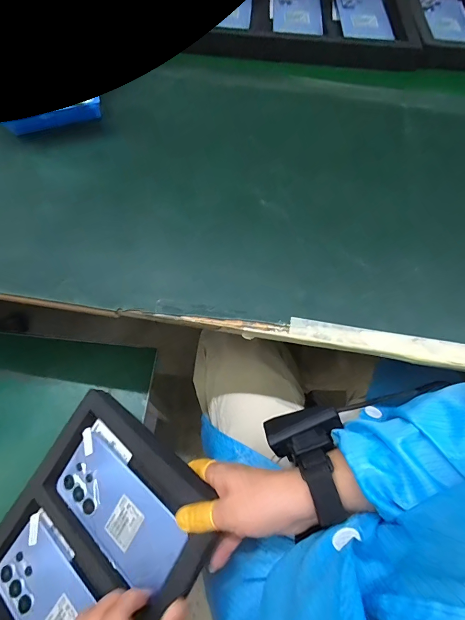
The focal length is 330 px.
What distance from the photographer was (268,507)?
0.280 m

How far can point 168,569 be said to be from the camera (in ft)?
1.047

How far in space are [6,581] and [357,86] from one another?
0.752 meters

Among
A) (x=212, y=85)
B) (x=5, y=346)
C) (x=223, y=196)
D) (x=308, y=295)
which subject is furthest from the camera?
(x=5, y=346)

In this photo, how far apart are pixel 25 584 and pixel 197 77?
66.2 centimetres

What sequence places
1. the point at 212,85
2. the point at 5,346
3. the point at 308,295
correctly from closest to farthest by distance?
the point at 308,295
the point at 212,85
the point at 5,346

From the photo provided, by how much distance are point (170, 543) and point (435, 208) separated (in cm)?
46.4

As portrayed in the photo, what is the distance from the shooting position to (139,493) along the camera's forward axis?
1.169ft

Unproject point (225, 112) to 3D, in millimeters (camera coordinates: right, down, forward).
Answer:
(-9, -259, 430)

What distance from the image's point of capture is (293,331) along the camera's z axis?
1.056 feet

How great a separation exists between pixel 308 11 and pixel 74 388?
2.392 ft

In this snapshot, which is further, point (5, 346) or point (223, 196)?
point (5, 346)

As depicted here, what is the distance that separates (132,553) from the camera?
341mm

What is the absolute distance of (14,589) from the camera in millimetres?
369

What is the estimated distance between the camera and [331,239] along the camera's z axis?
37.9 cm

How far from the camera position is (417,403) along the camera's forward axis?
284mm

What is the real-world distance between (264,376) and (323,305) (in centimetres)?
18.5

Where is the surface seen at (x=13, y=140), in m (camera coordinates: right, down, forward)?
(-0.269, -0.208, 0.397)

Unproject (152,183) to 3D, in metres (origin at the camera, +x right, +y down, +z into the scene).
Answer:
(-0.091, -0.145, 0.375)

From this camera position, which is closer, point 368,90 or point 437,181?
point 437,181

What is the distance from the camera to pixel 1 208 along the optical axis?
1.194 ft

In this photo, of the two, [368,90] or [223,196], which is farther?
[368,90]

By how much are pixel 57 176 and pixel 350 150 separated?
1.169 feet
